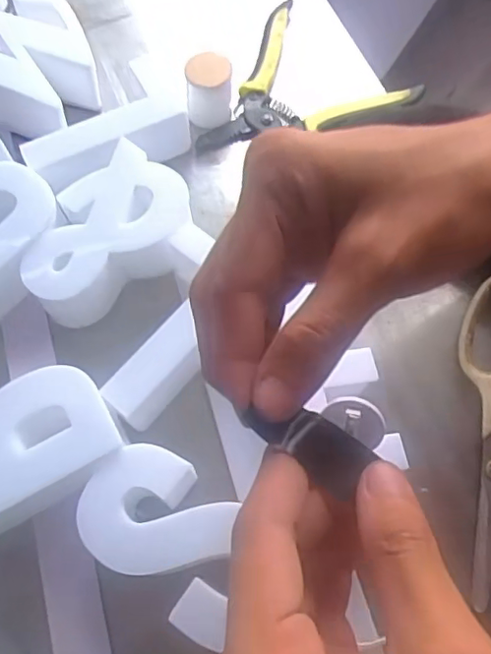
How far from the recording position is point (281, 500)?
0.158m

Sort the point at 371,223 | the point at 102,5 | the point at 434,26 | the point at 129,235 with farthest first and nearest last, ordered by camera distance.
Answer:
the point at 434,26 > the point at 102,5 > the point at 129,235 > the point at 371,223

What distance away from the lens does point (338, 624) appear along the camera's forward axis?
184 millimetres

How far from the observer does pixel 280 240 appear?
0.172 m

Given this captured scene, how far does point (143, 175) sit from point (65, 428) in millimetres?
161

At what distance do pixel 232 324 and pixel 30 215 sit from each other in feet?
0.732

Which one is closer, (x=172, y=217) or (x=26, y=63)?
(x=172, y=217)

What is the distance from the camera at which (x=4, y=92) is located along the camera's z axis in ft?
1.257

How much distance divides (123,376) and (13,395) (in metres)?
0.057

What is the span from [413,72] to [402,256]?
1.106 m

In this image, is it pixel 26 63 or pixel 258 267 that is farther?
pixel 26 63

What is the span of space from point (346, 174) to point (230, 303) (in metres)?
0.051

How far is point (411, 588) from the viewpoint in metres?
0.139

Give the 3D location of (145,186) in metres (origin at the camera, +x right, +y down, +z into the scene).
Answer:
(-0.062, -0.087, 0.356)

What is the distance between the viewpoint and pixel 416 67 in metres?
1.118

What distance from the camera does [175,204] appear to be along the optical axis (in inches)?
13.87

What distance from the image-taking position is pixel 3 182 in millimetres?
352

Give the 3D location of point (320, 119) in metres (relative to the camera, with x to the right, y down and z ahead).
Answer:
(0.054, -0.150, 0.418)

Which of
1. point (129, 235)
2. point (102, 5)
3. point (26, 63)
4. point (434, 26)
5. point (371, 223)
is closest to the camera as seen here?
point (371, 223)

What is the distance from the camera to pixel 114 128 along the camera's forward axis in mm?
376

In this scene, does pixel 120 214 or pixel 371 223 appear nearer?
pixel 371 223

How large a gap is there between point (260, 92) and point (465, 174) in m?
0.299

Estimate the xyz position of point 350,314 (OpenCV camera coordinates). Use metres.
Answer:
(0.030, -0.004, 0.164)
